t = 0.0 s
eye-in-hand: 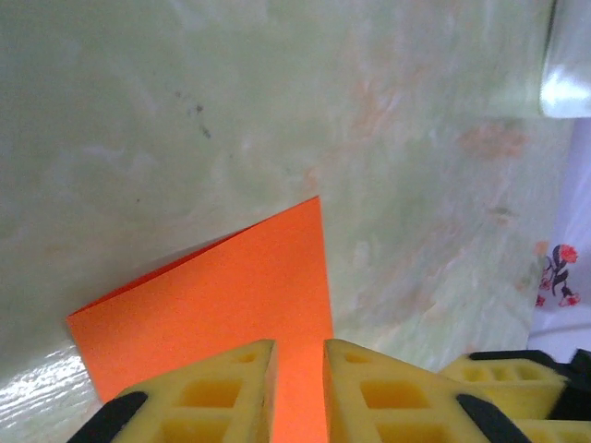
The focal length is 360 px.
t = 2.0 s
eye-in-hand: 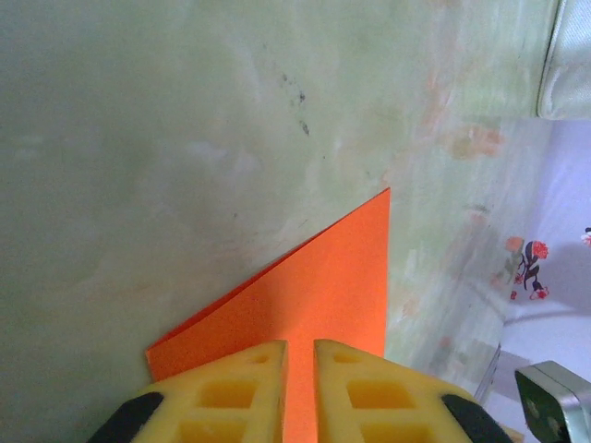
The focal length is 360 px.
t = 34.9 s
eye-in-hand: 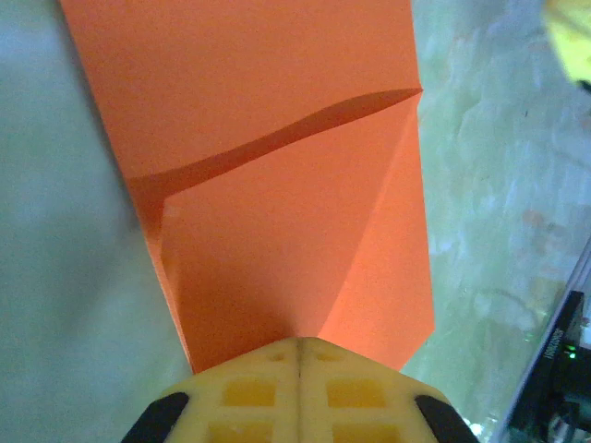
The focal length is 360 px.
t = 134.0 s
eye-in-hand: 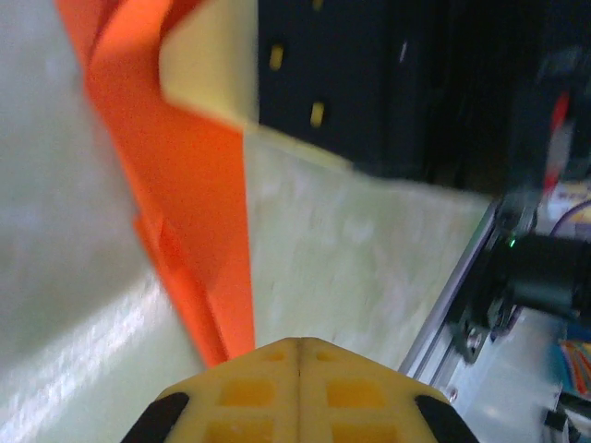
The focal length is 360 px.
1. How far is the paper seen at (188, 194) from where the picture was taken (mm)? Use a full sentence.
From where the picture was taken, the paper seen at (188, 194) is about 122 mm away.
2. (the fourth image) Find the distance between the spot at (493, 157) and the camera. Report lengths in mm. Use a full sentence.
Along the camera's viewing axis, the spot at (493, 157) is 74 mm out.
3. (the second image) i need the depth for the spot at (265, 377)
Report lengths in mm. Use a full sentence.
The spot at (265, 377) lies at roughly 70 mm from the camera.
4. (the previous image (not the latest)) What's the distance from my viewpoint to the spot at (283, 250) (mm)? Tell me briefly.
The spot at (283, 250) is at a depth of 89 mm.
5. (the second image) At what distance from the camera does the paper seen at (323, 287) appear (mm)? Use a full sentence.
The depth at the paper seen at (323, 287) is 111 mm.
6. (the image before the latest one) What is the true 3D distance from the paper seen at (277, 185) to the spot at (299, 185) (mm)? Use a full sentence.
The vector from the paper seen at (277, 185) to the spot at (299, 185) has a length of 7 mm.
